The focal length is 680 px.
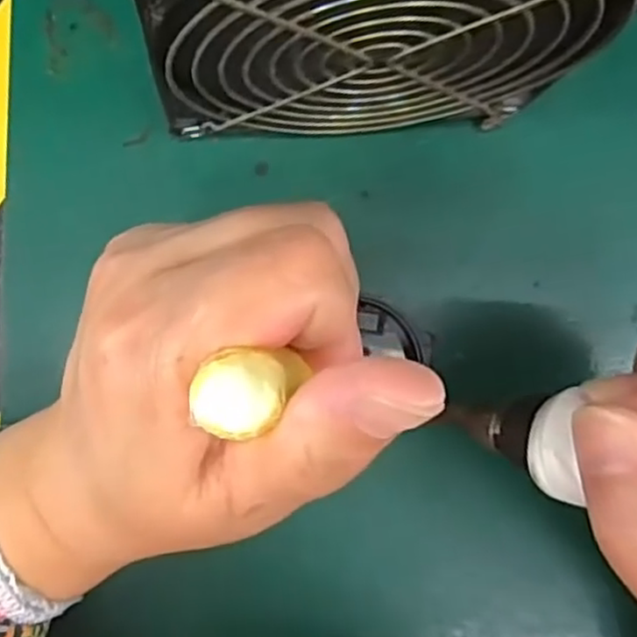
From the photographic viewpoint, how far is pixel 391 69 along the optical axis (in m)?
0.194

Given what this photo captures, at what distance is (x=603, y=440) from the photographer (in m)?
0.155

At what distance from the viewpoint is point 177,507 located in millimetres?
137

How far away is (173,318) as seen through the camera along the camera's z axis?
12.3 centimetres

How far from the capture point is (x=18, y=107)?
0.235m

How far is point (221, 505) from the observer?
0.452 ft

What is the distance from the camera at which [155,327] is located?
0.123 meters

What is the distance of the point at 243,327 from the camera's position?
4.87 inches
